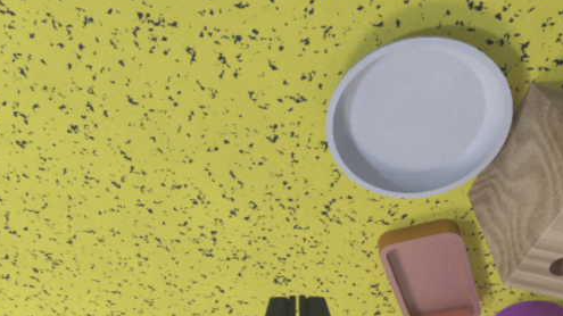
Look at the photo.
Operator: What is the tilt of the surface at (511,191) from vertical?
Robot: 0 deg
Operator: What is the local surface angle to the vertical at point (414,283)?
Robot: 90 deg
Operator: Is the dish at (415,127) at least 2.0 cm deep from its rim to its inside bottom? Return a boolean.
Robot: false
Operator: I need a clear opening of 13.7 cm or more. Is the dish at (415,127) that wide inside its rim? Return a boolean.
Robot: false
